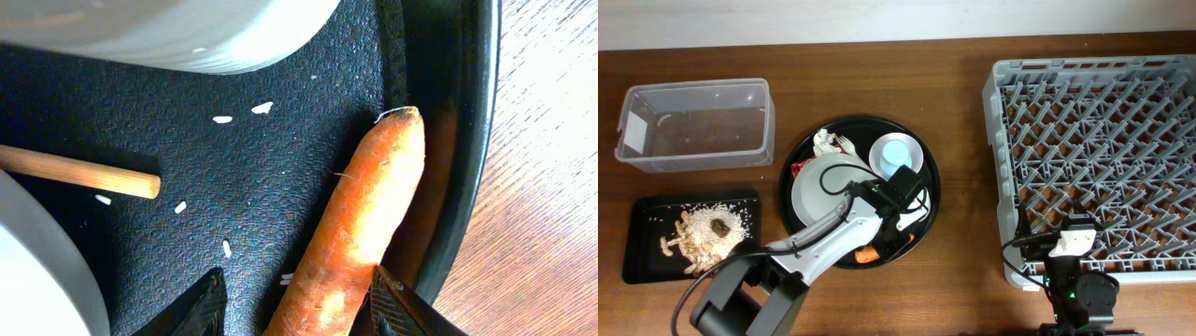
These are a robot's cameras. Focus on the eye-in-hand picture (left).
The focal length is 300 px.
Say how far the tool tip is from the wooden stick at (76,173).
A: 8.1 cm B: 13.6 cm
A
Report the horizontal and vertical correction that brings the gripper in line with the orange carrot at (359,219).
Right by 1.9 cm, up by 1.9 cm.
